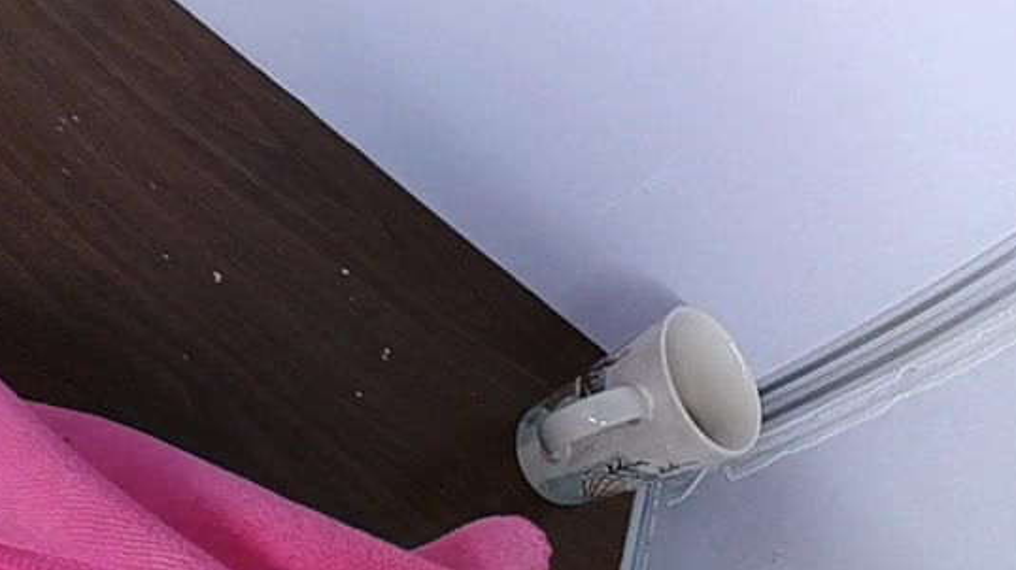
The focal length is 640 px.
Looking at this picture, how long is the cream mug? Roughly 155 millimetres
Guess how far the cream mug is from the lens. Roughly 317 millimetres
